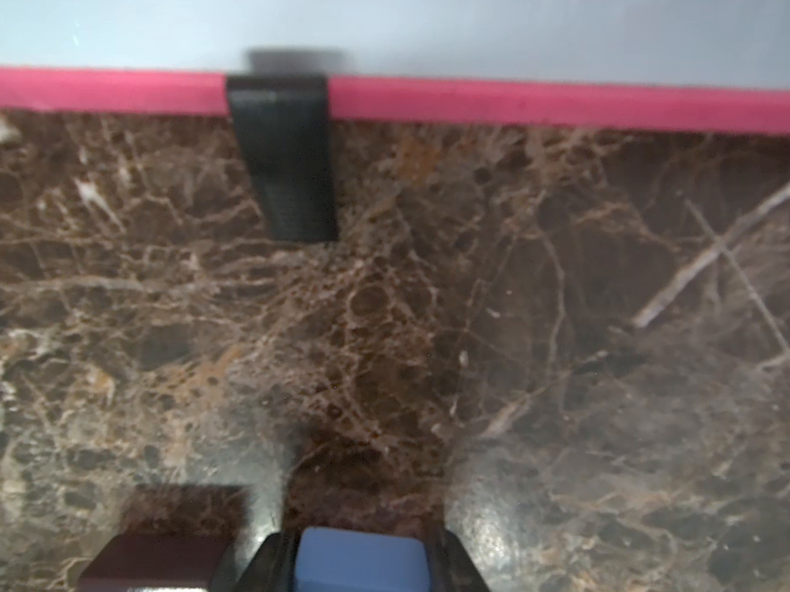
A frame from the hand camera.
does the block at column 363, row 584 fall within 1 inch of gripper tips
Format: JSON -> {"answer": true}
